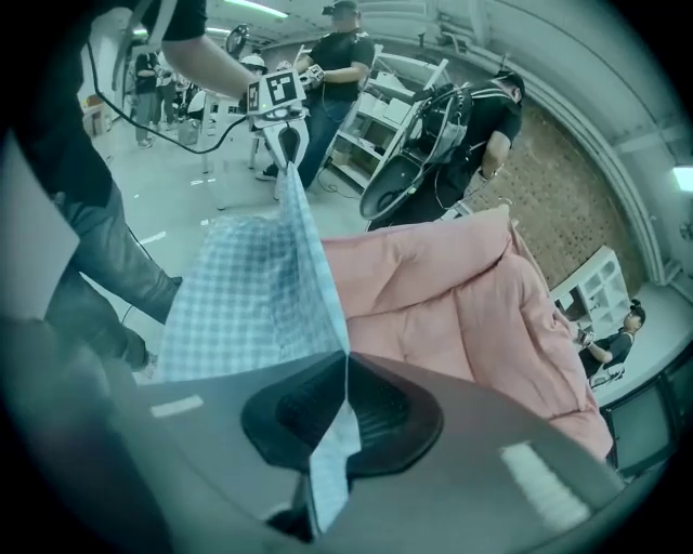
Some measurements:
(1) In this picture, how far from the camera is the point at <383, 144>?
Solution: 188.8 centimeters.
(2) In this picture, how far from the camera is the point at <397, 248>?
Solution: 36.5 centimeters.
(3) In this picture, how far from the camera is the pink cushion at <478, 315>?
Solution: 30.0 centimeters.
(4) In this picture, how far from the camera is the point at <377, 137>?
Solution: 200.6 centimeters.
(5) In this picture, how far from the camera is the point at <389, 136>?
Solution: 181.2 centimeters.
(6) In this picture, how far from the camera is the point at <456, 338>?
Solution: 32.3 centimeters.
(7) What's the distance to the point at <449, 314> from the camera position?
Solution: Roughly 34.8 centimeters from the viewpoint.
(8) What's the z-distance of the point at <341, 200> from the camera?
Solution: The camera is 185.9 centimeters from the point at <341, 200>.
